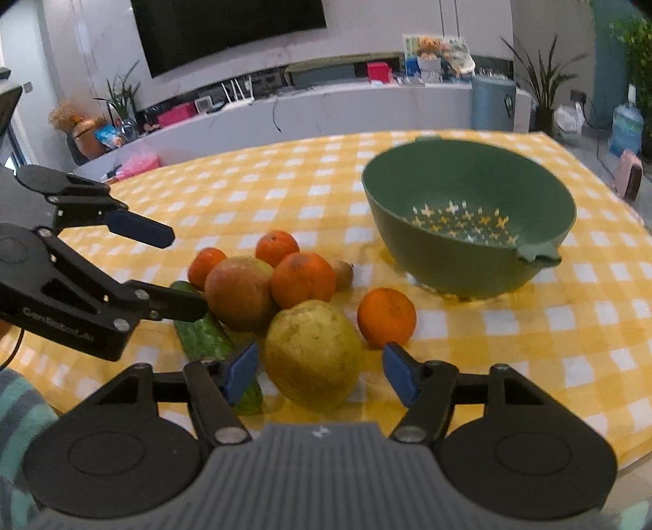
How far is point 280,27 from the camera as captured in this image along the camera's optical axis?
132.9 centimetres

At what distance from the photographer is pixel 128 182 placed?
65.9cm

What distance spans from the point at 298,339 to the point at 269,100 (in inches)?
69.57

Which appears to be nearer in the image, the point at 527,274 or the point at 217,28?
the point at 527,274

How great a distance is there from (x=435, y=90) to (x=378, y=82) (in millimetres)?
341

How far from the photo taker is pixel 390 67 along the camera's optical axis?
1.550m

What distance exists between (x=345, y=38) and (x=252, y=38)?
0.561 metres

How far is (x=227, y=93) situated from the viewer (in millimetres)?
1690

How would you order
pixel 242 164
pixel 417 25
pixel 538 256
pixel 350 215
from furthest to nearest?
pixel 417 25 → pixel 242 164 → pixel 350 215 → pixel 538 256

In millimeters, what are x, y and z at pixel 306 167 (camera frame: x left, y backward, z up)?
(26, -484, 180)

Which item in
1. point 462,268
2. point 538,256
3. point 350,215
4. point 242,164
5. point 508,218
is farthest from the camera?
point 242,164

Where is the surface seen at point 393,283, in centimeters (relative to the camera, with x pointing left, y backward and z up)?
(-6.5, -27.1, -0.7)

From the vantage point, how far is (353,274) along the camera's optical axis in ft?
0.944

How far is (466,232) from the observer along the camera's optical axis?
0.308 metres

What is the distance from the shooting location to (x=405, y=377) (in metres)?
0.104

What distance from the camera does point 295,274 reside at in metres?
0.212

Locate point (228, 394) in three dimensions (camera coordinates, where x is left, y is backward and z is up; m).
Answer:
(0.032, -0.098, -0.041)

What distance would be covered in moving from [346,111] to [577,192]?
147.6cm

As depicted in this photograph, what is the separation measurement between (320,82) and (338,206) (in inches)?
68.75

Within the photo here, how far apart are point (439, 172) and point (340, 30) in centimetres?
170.8

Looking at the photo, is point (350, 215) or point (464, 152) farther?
point (350, 215)

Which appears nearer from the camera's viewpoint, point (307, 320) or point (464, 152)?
point (307, 320)

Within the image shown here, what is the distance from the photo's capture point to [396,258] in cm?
25.4
